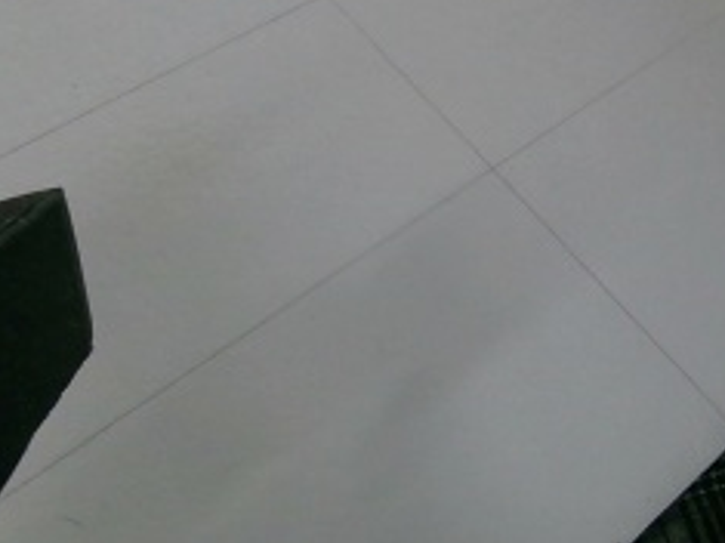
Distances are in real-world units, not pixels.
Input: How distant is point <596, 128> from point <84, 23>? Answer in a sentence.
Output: It comes to 18.1 cm.
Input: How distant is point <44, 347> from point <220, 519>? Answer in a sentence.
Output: It comes to 10.5 cm.
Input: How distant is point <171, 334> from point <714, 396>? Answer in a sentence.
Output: It comes to 15.8 cm.
